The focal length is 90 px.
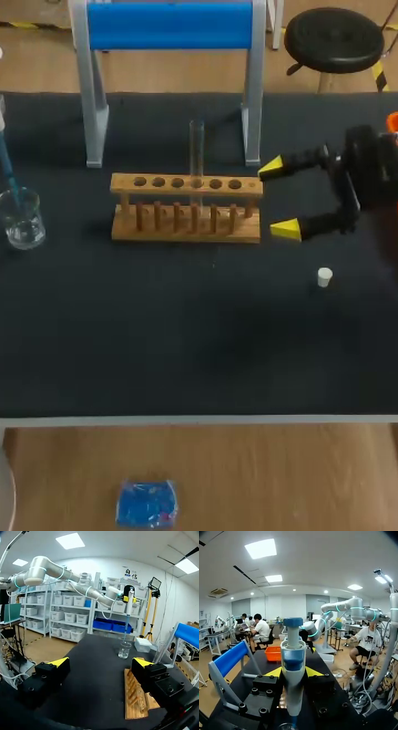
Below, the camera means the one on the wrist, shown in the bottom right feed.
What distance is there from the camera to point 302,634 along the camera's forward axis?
0.551m

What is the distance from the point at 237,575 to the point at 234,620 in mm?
1714

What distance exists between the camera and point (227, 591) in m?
2.851

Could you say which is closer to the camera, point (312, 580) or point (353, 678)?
point (353, 678)

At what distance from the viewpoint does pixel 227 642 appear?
3383mm

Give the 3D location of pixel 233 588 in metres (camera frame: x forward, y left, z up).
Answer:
(2.859, 2.918, 1.968)

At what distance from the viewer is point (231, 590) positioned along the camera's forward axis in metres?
2.993

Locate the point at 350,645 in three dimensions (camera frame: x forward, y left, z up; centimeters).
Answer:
(318.6, -218.3, -60.0)

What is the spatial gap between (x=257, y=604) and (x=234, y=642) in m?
3.546

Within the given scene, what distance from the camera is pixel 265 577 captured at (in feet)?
8.595

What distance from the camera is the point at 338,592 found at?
4620 mm

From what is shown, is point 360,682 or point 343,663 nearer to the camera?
point 360,682

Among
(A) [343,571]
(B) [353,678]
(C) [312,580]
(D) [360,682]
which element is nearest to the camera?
(D) [360,682]

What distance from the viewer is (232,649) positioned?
0.307 m

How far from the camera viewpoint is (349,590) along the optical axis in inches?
160.72

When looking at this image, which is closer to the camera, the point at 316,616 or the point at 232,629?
the point at 232,629

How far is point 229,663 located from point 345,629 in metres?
4.665

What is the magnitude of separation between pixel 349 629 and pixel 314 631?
4037mm

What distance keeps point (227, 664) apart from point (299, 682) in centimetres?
32.4

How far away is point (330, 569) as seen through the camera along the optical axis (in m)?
2.187

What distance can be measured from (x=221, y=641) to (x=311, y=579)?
5537mm

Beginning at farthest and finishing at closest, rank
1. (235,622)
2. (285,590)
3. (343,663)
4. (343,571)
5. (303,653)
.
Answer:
(285,590) > (235,622) > (343,571) > (343,663) > (303,653)

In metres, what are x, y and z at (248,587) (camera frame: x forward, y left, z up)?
(3.325, 2.316, 2.080)
